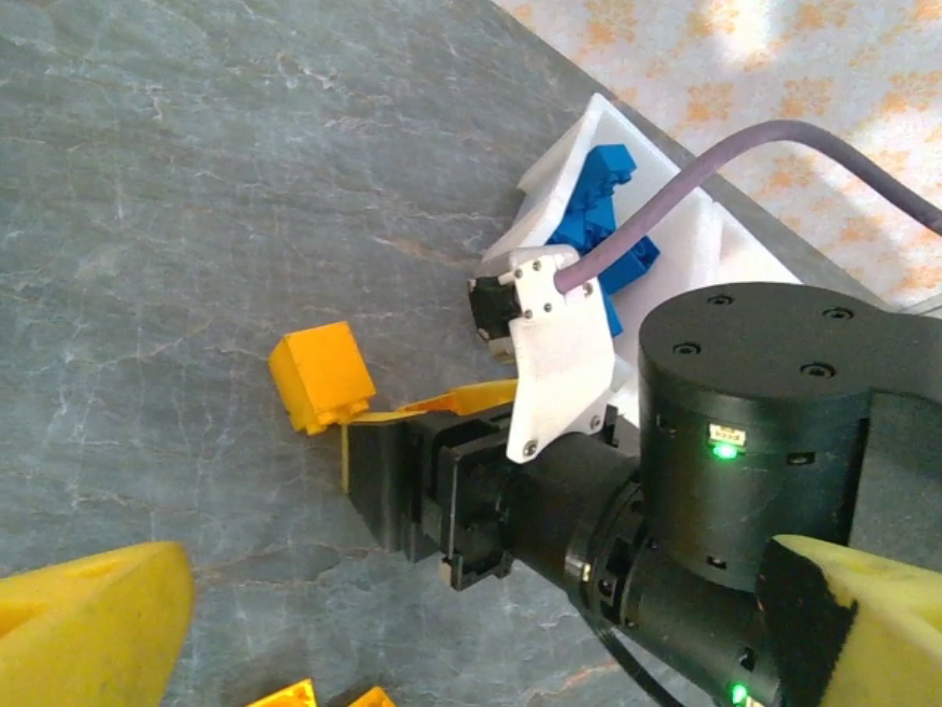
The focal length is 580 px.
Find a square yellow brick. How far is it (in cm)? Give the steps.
Position in the image: (318, 368)
Edge pixels: (302, 331), (340, 421)
Span in pixels = sqrt((340 - 302)**2 + (421 - 331)**2) = 98 px
True span ~ 4.4 cm
Distance = focal length * true span / span in pixels = 580 * 4.4 / 98 = 26.0 cm
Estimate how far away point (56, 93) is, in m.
0.275
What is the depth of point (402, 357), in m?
0.324
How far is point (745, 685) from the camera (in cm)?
14.5
